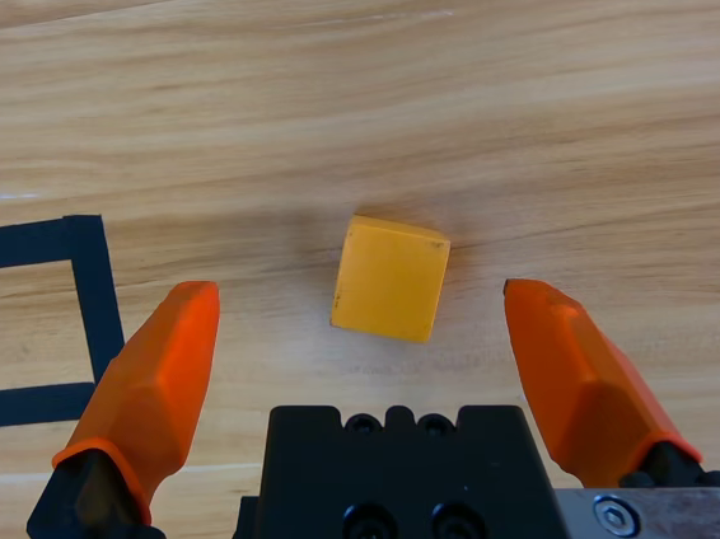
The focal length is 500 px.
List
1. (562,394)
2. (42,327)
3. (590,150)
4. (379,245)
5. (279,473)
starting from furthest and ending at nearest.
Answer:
(42,327), (590,150), (379,245), (562,394), (279,473)

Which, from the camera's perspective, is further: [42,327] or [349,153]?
[42,327]

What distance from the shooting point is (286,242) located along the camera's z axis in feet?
0.742

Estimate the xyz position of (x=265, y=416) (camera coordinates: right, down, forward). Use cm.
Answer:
(-4.6, 7.2, 24.1)

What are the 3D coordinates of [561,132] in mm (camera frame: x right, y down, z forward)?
(84, -57, 211)

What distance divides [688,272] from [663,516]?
0.178 meters

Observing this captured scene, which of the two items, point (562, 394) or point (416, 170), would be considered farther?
point (416, 170)

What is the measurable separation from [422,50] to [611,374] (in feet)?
0.514

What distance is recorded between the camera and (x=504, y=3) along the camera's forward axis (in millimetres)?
203

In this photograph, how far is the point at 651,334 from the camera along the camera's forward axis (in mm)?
223

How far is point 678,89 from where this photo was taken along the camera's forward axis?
20.5 cm

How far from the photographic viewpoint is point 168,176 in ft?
0.736

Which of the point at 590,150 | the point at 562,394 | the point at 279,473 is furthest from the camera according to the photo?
the point at 590,150

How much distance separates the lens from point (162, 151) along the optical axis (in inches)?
8.77

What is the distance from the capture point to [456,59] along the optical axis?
0.208 meters

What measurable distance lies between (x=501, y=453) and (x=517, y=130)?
167mm

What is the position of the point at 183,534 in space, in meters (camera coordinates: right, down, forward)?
(-0.092, 0.139, 0.255)

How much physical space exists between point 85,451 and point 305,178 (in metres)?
0.157

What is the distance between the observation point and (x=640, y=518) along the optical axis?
0.238 feet

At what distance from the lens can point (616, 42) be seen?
0.667 feet

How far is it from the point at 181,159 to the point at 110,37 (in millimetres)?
62

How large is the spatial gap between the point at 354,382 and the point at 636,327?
128mm
